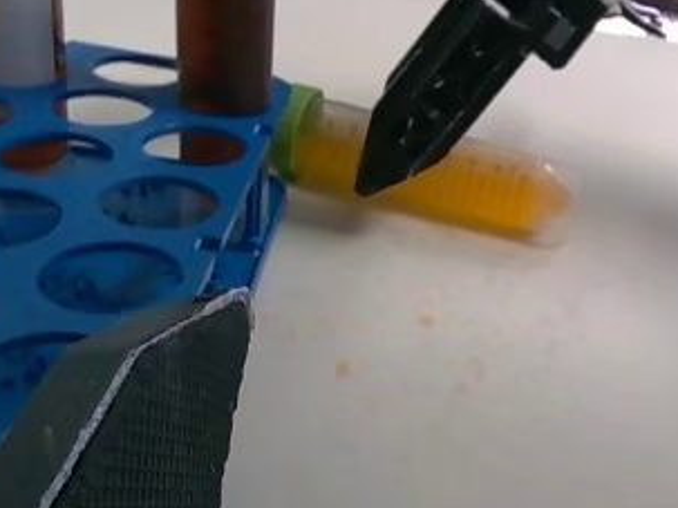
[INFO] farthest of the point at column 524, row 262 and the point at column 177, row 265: the point at column 524, row 262
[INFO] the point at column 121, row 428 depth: 7.3 cm
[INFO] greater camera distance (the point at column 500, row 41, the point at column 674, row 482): the point at column 500, row 41
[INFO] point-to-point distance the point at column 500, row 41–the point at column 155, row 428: 21.7 cm
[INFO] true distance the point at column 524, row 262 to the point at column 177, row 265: 14.5 cm
